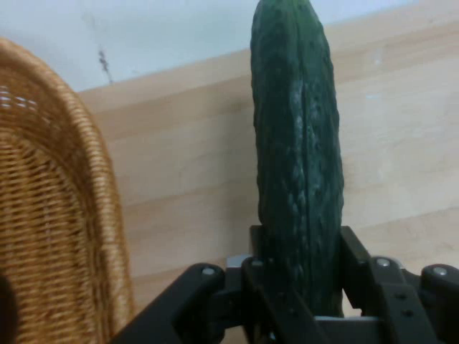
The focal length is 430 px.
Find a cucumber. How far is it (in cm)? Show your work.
Pixel: (300, 182)
Endpoints: (258, 160), (340, 155)
Size in the image = √((340 - 258)² + (160 - 155)²) = 82 px
Physical size ≈ 3.1 cm
Depth = focal length × physical size / size in the image = 430 × 3.1 / 82 = 16.3 cm
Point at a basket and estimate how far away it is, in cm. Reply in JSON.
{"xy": [64, 256], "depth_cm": 28.3}
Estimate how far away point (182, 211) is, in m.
0.286
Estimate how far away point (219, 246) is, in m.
0.278
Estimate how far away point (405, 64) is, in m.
0.293
